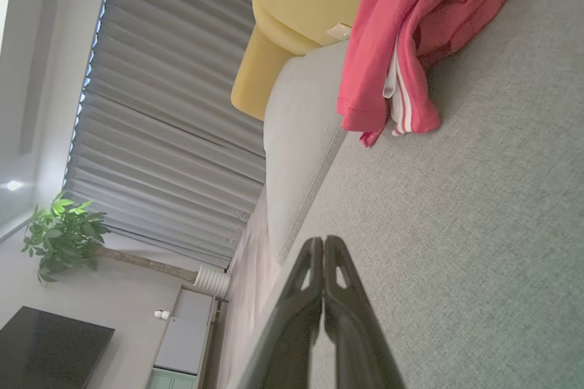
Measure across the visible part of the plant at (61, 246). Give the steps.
True size: about 79.5 cm
Endpoints: (51, 281), (76, 203)
Size in the image = sqrt((76 - 51)^2 + (281 - 203)^2) = 82 px
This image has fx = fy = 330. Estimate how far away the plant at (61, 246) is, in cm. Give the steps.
Depth = focal length * true size / size in the image = 330 * 79.5 / 82 = 319.9 cm
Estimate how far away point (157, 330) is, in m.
3.023
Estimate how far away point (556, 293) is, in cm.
13.3
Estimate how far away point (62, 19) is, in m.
2.909
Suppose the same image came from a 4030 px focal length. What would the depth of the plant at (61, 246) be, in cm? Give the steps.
Depth = focal length * true size / size in the image = 4030 * 79.5 / 82 = 3907.1 cm
